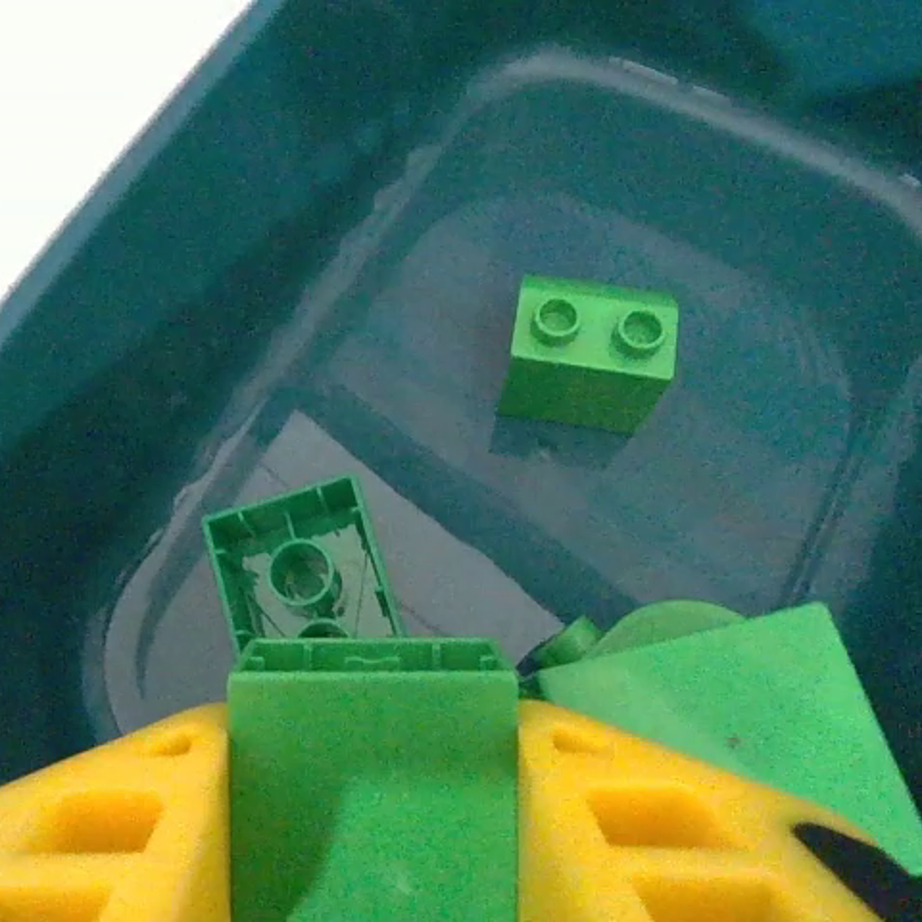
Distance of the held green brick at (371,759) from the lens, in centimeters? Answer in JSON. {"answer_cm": 8.0}
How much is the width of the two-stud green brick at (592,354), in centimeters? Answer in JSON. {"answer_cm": 3.1}
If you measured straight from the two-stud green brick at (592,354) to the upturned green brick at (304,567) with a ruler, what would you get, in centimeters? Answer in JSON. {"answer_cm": 7.0}
